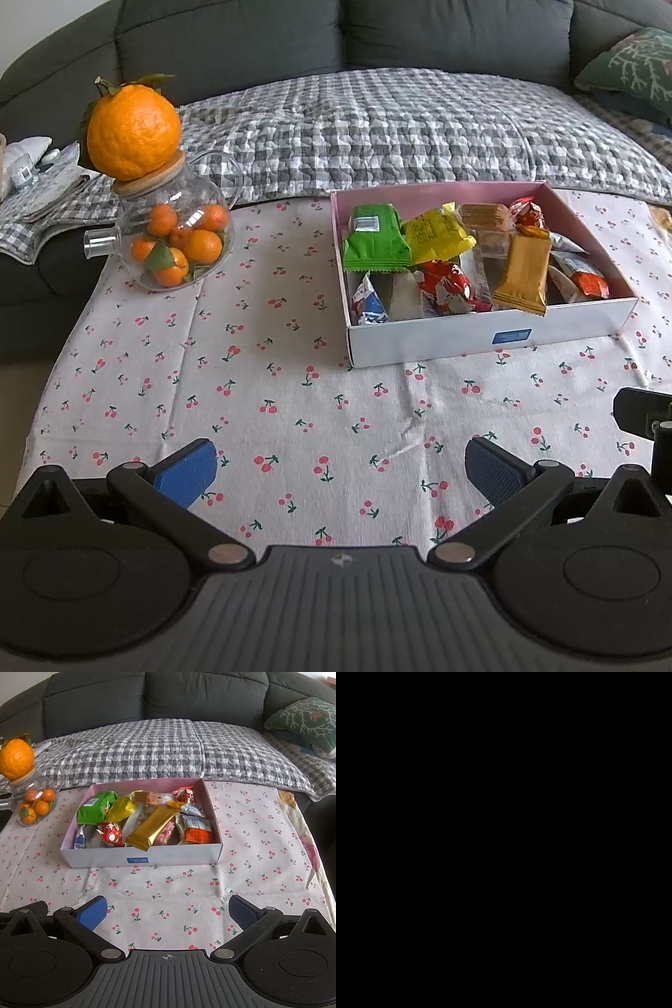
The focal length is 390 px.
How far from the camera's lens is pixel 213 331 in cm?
33.9

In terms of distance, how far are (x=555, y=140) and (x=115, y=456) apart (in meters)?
0.621

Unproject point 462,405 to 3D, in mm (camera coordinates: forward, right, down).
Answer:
(256, 89, 48)

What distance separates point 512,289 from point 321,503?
0.196 m

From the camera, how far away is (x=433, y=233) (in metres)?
0.309

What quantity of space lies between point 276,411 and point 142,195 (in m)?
0.244

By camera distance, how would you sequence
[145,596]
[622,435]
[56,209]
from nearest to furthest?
[145,596]
[622,435]
[56,209]

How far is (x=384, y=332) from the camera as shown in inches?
10.17

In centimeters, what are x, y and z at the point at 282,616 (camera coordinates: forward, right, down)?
(4.4, -0.8, 4.0)

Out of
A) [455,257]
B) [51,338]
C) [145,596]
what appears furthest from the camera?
[51,338]

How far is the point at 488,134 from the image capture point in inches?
16.34

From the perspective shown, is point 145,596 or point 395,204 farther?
point 395,204

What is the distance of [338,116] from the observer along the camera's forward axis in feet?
1.482

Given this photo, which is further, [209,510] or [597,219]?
[597,219]

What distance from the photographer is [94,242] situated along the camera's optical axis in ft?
1.055

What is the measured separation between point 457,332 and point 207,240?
0.880 feet

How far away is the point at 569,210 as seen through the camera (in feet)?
1.080

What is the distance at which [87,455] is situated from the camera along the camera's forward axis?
265mm

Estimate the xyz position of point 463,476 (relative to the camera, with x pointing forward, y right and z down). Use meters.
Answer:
(0.224, 0.082, 0.089)

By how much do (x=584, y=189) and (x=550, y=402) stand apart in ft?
1.103

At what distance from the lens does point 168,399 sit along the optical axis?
0.970 ft

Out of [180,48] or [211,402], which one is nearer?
[211,402]

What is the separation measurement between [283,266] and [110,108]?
9.39 inches
